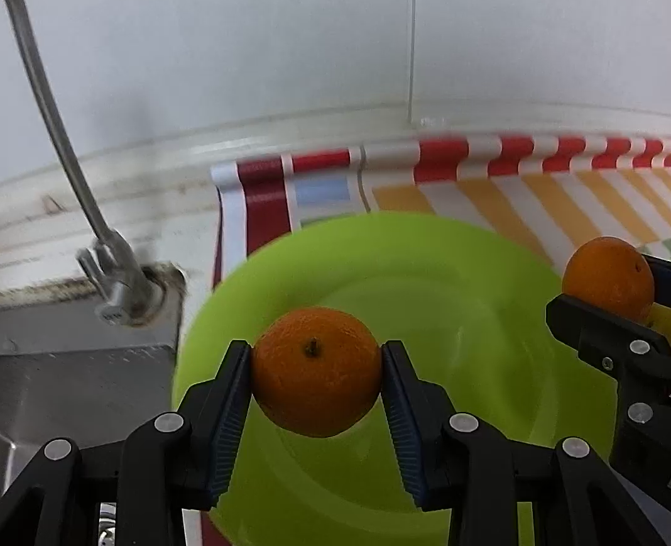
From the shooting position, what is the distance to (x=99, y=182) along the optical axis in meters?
0.259

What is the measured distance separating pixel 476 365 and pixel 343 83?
208mm

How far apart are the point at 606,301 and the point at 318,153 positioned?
0.697ft

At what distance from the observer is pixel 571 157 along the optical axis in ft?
1.021

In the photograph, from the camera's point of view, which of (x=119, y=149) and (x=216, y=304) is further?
(x=119, y=149)

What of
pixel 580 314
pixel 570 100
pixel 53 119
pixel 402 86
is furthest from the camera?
pixel 570 100

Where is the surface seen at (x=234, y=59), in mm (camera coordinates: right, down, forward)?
(-68, -145, 228)

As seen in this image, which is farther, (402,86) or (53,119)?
(402,86)

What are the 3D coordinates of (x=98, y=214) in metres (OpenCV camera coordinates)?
(-0.136, -0.033, 0.191)

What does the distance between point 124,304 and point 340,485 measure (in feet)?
0.509

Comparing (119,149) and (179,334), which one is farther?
(119,149)

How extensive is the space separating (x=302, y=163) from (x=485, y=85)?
0.165 m

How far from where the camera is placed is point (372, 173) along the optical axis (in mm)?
293

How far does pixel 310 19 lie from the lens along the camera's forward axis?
21.7 centimetres

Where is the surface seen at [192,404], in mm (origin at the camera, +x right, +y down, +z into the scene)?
(-34, 32, 84)

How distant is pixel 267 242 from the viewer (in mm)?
263

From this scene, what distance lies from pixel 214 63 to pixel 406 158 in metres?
0.156

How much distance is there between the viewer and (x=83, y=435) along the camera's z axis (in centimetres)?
18.1

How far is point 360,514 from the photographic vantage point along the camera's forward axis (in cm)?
13.5

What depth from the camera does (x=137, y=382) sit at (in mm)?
209

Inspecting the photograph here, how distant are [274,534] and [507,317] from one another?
16.1 cm

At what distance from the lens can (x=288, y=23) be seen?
0.709 feet

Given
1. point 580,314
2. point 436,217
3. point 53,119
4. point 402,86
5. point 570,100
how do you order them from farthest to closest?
point 570,100 > point 402,86 > point 436,217 > point 53,119 > point 580,314
